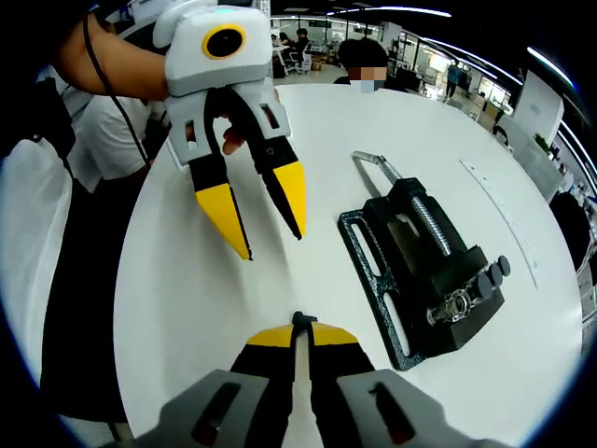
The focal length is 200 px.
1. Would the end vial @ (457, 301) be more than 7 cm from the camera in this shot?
yes
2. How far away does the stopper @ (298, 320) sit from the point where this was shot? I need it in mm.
The camera is 134 mm from the stopper @ (298, 320).
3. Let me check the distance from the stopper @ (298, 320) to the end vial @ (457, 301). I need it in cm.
Somewhere around 11.3 cm.
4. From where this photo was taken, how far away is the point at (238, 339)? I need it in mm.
About 127 mm from the camera.
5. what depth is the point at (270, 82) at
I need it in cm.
The camera is 12.6 cm from the point at (270, 82).
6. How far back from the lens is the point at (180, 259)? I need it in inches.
6.4 in.
